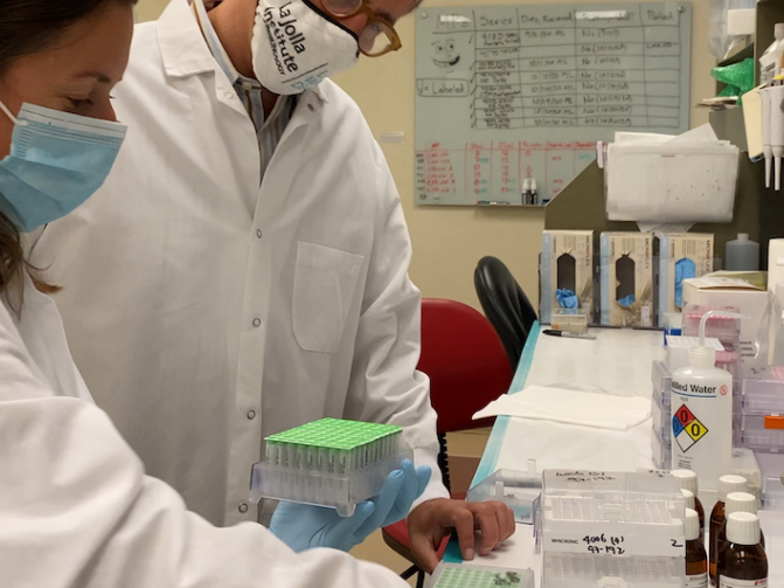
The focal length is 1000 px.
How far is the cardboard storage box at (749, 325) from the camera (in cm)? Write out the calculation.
Opposite edges: (744, 279), (744, 361)
Actual size ≈ 18.9 cm
Size in the image = 361 − 279 = 82 px
Distance from the camera = focal length × actual size / size in the image = 1000 × 18.9 / 82 = 230.5 cm
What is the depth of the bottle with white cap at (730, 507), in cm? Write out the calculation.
Opposite edges: (736, 490), (712, 575)
Actual size ≈ 9.5 cm
Size in the image = √((736 − 712)² + (575 − 490)²) = 88 px
Distance from the camera = focal length × actual size / size in the image = 1000 × 9.5 / 88 = 108.0 cm
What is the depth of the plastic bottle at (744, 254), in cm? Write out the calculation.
Opposite edges: (742, 232), (742, 271)
Actual size ≈ 11.1 cm
Size in the image = 271 − 232 = 39 px
Distance from the camera = focal length × actual size / size in the image = 1000 × 11.1 / 39 = 284.6 cm
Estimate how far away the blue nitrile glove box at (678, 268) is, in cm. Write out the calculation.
Opposite edges: (662, 233), (662, 325)
Actual size ≈ 27.8 cm
Size in the image = 325 − 233 = 92 px
Distance from the camera = focal length × actual size / size in the image = 1000 × 27.8 / 92 = 302.2 cm
